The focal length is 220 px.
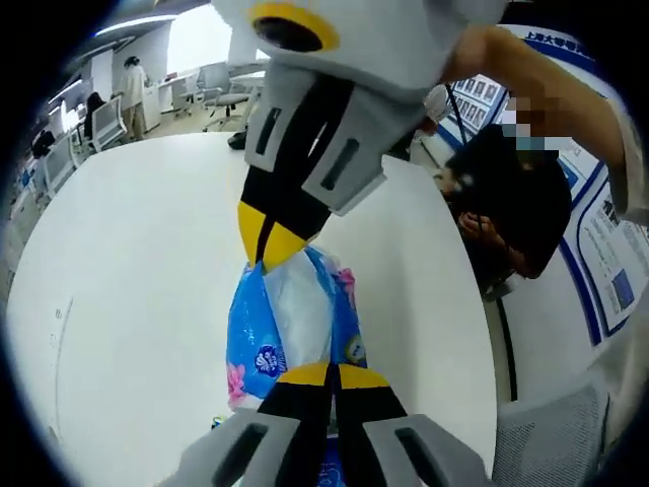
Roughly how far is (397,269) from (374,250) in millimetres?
35

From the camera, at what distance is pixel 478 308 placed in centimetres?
23.6

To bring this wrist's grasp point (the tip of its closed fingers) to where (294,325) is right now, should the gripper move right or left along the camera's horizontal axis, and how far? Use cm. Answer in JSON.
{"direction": "left", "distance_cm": 2.2}

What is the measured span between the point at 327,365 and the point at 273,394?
3.9 cm

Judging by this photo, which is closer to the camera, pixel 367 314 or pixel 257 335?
pixel 257 335

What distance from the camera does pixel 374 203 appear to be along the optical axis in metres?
0.308

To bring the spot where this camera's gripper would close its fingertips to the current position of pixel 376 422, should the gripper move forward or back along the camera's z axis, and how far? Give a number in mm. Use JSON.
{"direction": "back", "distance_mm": 71}

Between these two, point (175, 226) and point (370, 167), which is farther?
point (175, 226)

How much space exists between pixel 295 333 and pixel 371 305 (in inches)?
4.10

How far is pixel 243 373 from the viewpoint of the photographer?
0.111 meters

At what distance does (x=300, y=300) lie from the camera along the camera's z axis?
136mm

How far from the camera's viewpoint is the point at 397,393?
16.2cm

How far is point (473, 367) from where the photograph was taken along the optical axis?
186 millimetres

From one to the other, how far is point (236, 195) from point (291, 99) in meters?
0.217

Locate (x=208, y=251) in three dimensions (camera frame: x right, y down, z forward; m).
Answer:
(-0.138, -0.015, 0.205)

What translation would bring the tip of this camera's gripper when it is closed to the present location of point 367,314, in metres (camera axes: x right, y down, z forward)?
(0.035, -0.002, 0.079)

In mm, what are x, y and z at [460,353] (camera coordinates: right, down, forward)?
(142, 100, 195)

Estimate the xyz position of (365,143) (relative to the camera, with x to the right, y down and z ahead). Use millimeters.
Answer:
(13, -51, 80)

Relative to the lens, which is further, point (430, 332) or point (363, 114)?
point (430, 332)

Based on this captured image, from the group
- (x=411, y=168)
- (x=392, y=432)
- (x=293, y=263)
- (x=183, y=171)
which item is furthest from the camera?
(x=411, y=168)

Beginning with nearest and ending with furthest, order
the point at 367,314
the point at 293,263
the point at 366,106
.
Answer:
1. the point at 366,106
2. the point at 293,263
3. the point at 367,314

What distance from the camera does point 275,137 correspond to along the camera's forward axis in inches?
3.50

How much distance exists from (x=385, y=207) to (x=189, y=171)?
33.4cm

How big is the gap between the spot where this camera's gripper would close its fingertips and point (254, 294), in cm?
5.7

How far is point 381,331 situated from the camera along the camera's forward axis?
196 mm

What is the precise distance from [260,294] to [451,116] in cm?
302.4

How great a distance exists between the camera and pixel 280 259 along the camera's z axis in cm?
12.1
